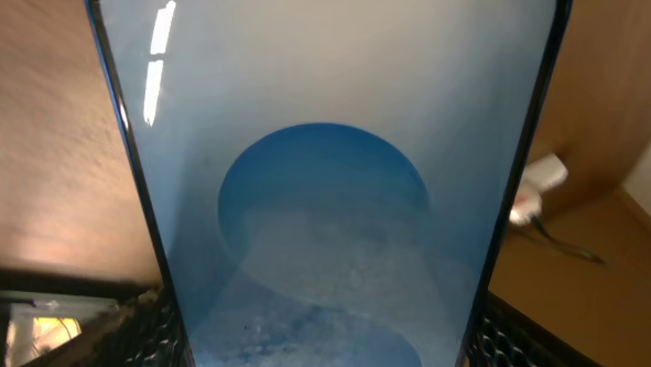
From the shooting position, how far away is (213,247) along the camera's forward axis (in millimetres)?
81

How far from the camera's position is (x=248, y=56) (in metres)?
0.062

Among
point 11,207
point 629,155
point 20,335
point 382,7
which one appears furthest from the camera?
point 629,155

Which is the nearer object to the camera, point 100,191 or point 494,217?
point 494,217

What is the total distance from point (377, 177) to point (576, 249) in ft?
3.049

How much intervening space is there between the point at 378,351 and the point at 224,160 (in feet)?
0.208

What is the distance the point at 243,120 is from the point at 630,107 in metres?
0.599

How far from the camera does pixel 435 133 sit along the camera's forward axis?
0.068 meters

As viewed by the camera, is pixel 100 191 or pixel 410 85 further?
pixel 100 191

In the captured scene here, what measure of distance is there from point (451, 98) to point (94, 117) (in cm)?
23.9

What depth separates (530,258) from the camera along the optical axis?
82.9cm

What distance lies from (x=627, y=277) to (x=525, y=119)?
36.56 inches

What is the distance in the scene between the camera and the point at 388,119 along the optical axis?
6.7cm

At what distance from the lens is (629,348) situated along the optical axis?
69.3cm

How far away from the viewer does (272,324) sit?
91 mm

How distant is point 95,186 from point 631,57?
53.4cm

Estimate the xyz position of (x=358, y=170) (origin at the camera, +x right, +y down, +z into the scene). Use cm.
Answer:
(0.7, -0.3, 7.2)

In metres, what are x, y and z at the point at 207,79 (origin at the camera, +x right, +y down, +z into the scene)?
(-0.021, -0.019, 0.064)

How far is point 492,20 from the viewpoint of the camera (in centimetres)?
5.8

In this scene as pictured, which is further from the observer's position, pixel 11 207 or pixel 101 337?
pixel 11 207

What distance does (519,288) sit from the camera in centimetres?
81.4

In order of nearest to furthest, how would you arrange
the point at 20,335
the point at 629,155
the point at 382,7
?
the point at 382,7 → the point at 20,335 → the point at 629,155

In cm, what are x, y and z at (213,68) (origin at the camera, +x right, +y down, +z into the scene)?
(-2.0, -2.0, 6.4)
